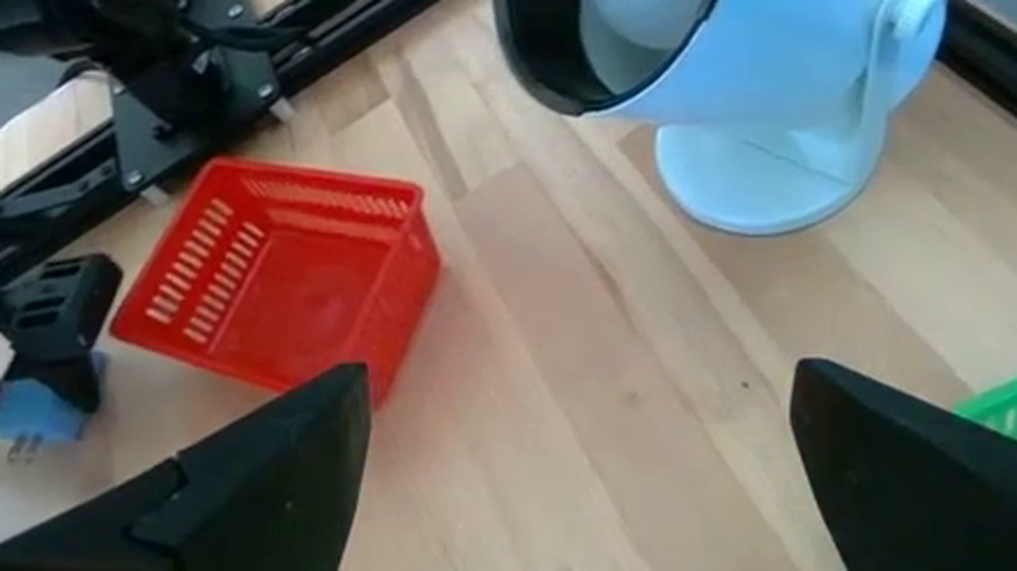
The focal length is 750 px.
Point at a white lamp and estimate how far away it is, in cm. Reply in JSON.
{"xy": [744, 8], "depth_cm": 21.2}
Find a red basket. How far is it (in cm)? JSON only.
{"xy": [284, 284], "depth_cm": 43.4}
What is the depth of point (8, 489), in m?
0.435
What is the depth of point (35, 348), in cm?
36.2
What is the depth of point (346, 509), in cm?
9.5
